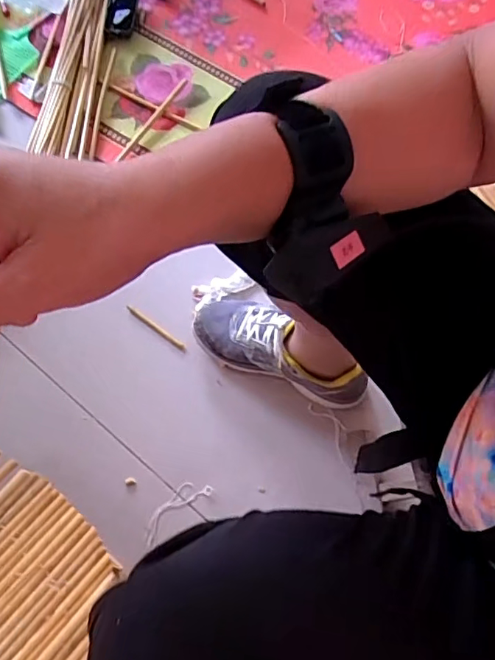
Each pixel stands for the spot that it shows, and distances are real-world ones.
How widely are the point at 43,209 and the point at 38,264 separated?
0.066 feet

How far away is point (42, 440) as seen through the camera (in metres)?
0.687

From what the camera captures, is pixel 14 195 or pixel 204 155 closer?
pixel 14 195

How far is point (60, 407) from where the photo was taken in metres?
0.714

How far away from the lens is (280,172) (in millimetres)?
250

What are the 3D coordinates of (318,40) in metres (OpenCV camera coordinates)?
(0.130, -0.529, 0.957)

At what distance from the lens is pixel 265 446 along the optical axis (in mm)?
723

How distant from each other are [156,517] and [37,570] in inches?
10.21

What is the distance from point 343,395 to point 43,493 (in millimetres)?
400

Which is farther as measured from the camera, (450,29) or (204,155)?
(450,29)

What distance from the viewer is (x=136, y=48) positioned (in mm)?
924

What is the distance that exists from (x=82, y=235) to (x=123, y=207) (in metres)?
0.020

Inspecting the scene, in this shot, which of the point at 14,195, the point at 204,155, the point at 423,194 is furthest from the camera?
the point at 423,194

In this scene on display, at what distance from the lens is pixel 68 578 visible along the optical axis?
1.405 ft

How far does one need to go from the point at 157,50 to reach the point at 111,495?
75.3 centimetres

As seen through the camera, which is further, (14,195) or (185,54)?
(185,54)

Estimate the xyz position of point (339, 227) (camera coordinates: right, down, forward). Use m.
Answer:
(0.048, -0.053, 0.274)

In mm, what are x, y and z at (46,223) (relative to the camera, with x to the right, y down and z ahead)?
(-74, -39, 193)

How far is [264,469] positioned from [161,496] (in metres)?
0.138

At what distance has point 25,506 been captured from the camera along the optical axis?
0.448 meters

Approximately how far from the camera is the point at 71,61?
2.926 feet

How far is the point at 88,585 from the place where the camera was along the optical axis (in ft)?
1.405

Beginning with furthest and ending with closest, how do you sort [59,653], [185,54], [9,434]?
[185,54]
[9,434]
[59,653]
